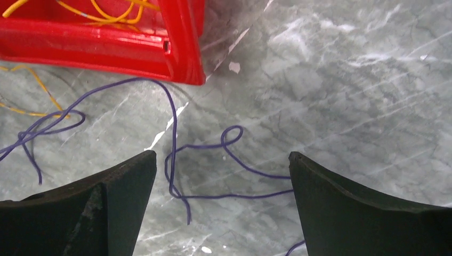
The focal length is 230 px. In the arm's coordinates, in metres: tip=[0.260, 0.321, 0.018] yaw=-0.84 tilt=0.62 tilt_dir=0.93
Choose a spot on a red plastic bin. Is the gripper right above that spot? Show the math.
Red plastic bin: pixel (49, 37)
Where the gripper would land: (223, 151)
Gap right in the picture ≈ -0.071 m
Gap up in the picture ≈ 0.069 m
Picture right, in the arm's axes = (cos(yaw), sin(yaw)) = (cos(-0.84), sin(-0.84)) = (0.667, -0.745)
Picture up, in the arm's axes = (-sin(yaw), cos(yaw)) = (0.745, 0.667)
Move = gap right · picture right + gap up · picture up = -0.071 · (0.667, -0.745) + 0.069 · (0.745, 0.667) = (0.004, 0.099) m
Goal = tip + move = (0.260, 0.321) + (0.004, 0.099) = (0.264, 0.420) m
Distance to move = √(0.004² + 0.099²) = 0.099 m
Lined up (within 0.02 m)? 0.099 ≥ 0.02, so no
